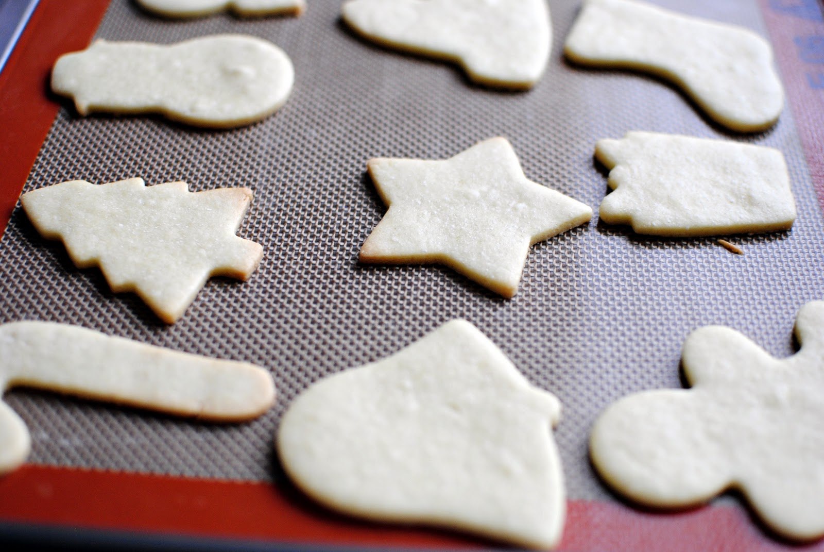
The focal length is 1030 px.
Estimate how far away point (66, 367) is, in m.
0.284
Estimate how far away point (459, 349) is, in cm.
28.9
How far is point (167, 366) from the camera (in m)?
0.285
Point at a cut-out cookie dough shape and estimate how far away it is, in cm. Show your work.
Location: (432, 441)
Endpoints: (284, 419), (559, 461)
Span in the image = √((559 − 284)² + (461 − 419)²) = 278 px
Physical span ≈ 7.3 cm
Distance from the camera = focal length × physical span ÷ span in the image = 1030 × 7.3 ÷ 278 = 27.0 cm
